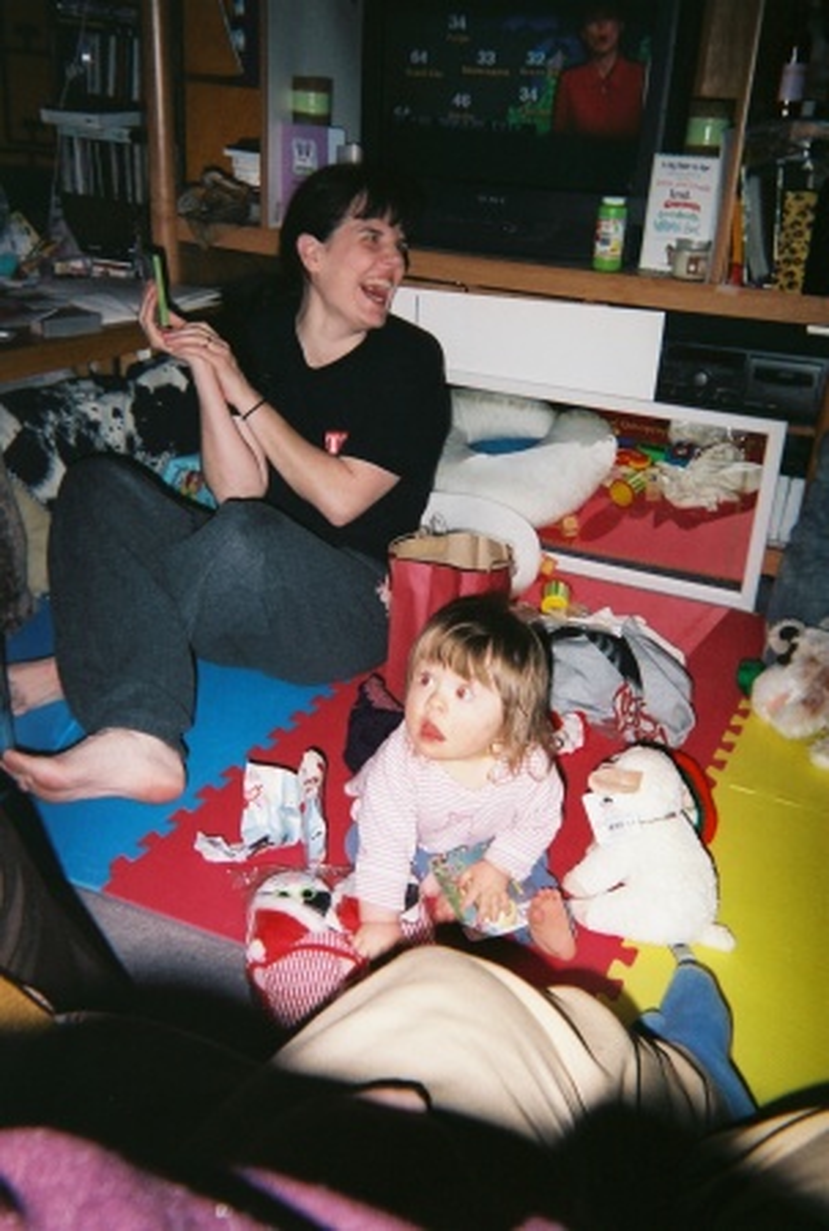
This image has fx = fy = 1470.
> What distance is the spot at (600, 977) from the camera at, in feet?
6.9 ft
> How far is the gray sweatpants at (192, 597) from the spot at (600, 977), in feet?
2.9 ft
> Is the woman's black t-shirt or the red and white plush toy at (647, 857) the nearer one?
the red and white plush toy
> Okay, the gray sweatpants versus the spot at (595, 4): which one's closer to the camera?
the gray sweatpants
